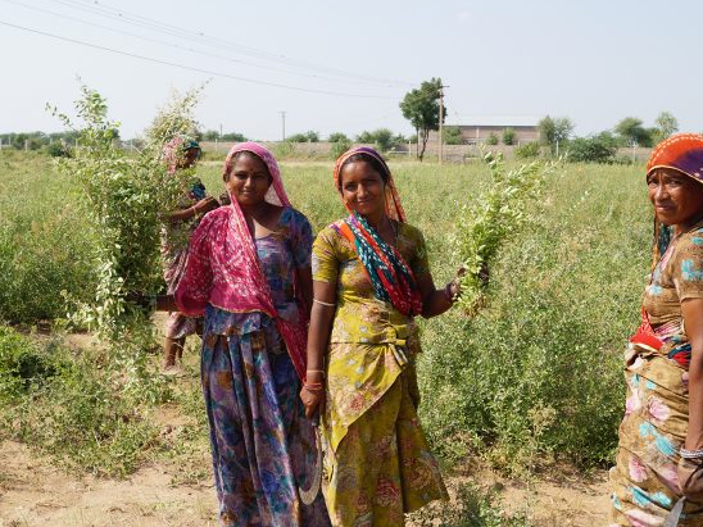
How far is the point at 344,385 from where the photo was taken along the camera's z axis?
9.56 ft

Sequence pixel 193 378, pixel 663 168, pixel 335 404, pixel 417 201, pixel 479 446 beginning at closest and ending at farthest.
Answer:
pixel 663 168
pixel 335 404
pixel 479 446
pixel 193 378
pixel 417 201

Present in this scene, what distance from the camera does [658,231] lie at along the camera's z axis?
8.45 feet

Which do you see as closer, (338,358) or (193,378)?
(338,358)

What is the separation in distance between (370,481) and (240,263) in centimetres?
102

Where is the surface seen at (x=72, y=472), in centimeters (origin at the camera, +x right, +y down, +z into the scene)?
(-159, 119, 431)

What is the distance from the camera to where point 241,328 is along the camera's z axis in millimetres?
3134

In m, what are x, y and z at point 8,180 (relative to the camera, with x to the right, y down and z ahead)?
(-7.95, -1.93, 17.57)

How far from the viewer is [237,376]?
320 cm

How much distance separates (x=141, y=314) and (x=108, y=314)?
15cm

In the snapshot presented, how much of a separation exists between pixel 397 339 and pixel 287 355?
544 mm

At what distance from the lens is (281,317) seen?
314cm

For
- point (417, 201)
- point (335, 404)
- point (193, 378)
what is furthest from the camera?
point (417, 201)

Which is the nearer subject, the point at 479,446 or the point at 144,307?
the point at 144,307

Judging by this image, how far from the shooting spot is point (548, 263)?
4.23 m

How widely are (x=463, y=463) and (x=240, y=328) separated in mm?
1796

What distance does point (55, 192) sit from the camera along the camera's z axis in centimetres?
1127

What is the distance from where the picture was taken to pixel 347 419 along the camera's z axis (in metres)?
2.89

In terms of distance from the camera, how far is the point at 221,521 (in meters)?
3.37

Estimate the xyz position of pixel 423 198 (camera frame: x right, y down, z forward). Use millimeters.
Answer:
(1367, -1233, 14355)

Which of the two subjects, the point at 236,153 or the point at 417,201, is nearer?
the point at 236,153

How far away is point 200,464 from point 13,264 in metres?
4.22

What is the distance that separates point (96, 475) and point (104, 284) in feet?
5.34
